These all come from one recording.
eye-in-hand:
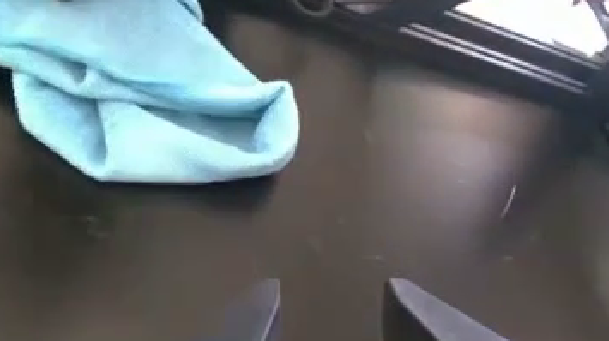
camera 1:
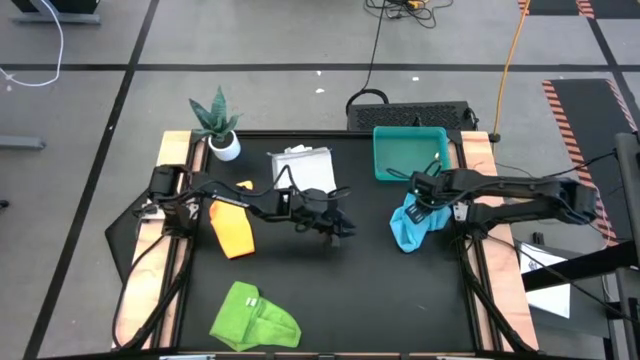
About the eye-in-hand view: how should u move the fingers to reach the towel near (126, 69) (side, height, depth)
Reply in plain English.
3.8 inches left, 1.0 inches up and 8.3 inches forward, relative to the hand.
